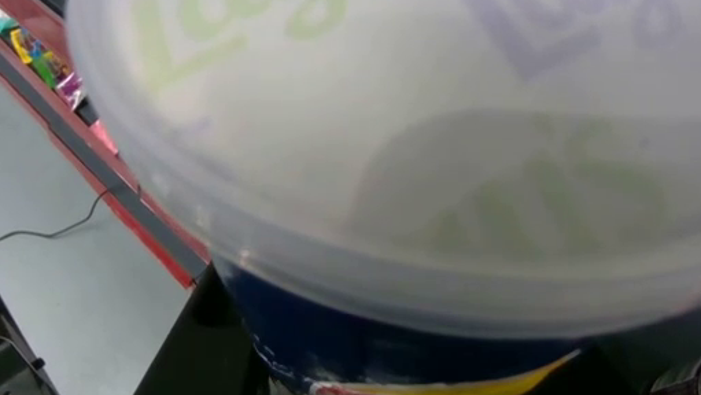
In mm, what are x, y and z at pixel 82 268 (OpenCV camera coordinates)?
(-781, 206, 1259)

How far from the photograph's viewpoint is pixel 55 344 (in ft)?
3.766

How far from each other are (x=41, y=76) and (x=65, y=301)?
2.069ft

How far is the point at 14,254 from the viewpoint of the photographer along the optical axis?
1301 millimetres

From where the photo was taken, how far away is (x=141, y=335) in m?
1.147

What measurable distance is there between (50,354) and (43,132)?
788 millimetres

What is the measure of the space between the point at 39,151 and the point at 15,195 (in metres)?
0.171

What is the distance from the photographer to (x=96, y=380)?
1097 millimetres

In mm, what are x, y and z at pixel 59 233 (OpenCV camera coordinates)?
(-893, 112, 1322)

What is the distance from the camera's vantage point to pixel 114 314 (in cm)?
118.0

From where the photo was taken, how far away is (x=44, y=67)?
96.3 cm

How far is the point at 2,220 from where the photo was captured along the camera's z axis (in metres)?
1.345

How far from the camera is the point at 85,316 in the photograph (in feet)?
3.884

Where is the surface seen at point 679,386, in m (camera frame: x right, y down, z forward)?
(0.145, 0.084, 0.205)

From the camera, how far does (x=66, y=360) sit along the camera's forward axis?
1127 millimetres
